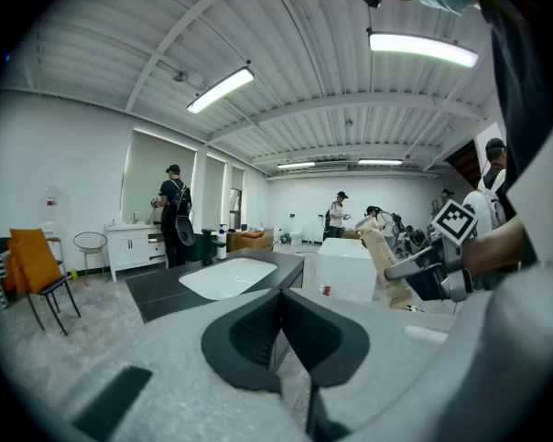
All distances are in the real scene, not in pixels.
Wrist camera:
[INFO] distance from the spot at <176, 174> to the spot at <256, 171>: 3.57 metres
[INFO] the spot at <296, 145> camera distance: 3.49 metres
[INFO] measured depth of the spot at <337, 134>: 2.78 metres
